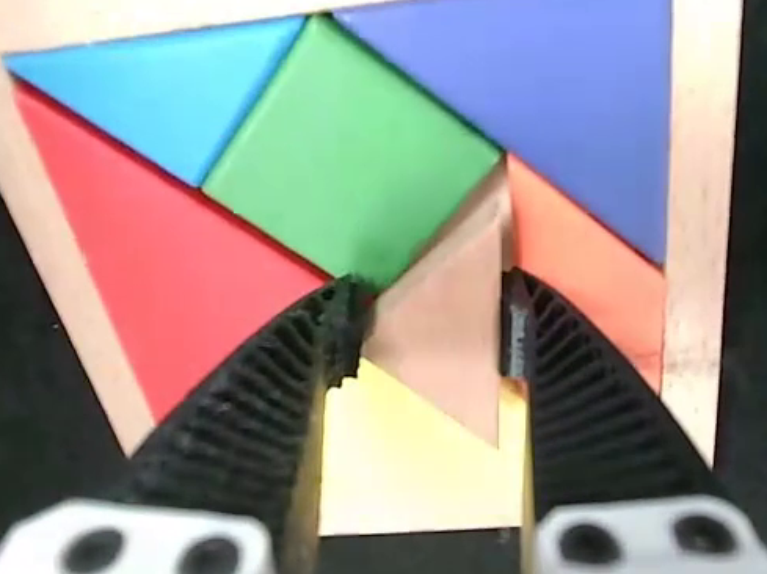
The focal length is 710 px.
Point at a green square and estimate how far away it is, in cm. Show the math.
Pixel: (352, 167)
Edges: (259, 99), (433, 232)
Apparent size = sqrt((433 - 259)^2 + (232 - 99)^2) = 219 px
Physical size ≈ 3.9 cm
Distance = focal length * physical size / apparent size = 710 * 3.9 / 219 = 12.6 cm
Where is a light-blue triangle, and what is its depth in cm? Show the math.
Pixel: (163, 96)
Edges: (155, 36), (173, 173)
Apparent size = sqrt((173 - 155)^2 + (173 - 36)^2) = 138 px
Physical size ≈ 2.4 cm
Distance = focal length * physical size / apparent size = 710 * 2.4 / 138 = 12.3 cm
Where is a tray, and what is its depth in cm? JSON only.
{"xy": [709, 151], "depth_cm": 12.5}
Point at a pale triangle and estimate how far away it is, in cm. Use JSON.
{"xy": [446, 339], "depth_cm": 13.0}
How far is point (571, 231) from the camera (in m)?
0.132
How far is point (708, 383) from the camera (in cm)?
14.9
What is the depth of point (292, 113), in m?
0.122
